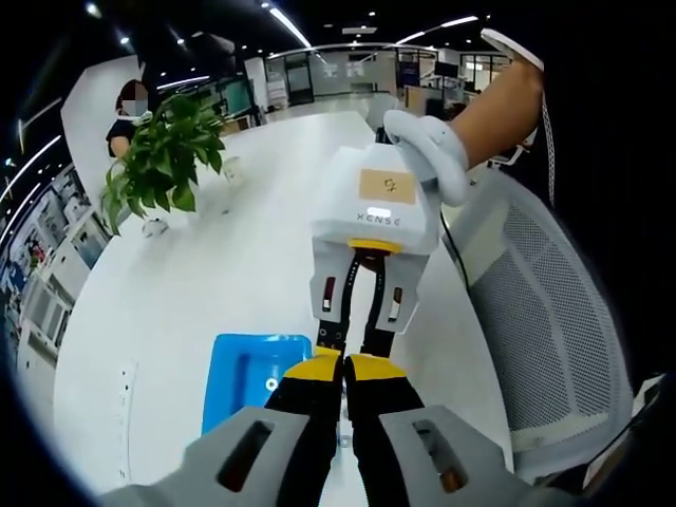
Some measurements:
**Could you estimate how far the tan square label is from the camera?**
95 mm

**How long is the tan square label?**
24 mm

